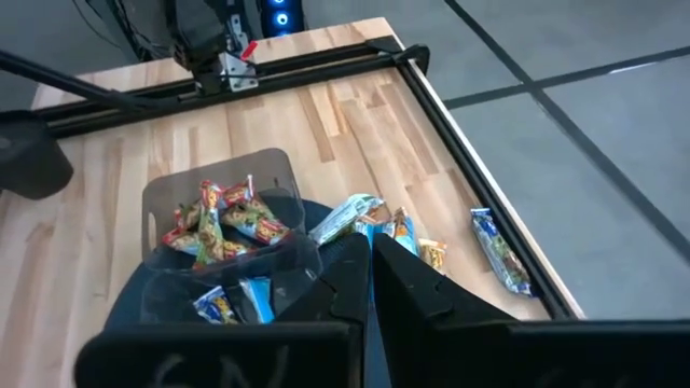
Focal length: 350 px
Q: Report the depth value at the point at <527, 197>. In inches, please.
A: The depth is 59.9 inches.
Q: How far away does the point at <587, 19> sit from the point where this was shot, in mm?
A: I'd estimate 2294 millimetres.
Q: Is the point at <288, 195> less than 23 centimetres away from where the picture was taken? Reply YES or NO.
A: NO
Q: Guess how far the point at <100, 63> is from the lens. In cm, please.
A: Around 163.6 centimetres.
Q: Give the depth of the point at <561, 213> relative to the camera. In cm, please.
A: 147.1 centimetres, roughly.
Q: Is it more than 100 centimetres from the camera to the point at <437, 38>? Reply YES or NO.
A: YES
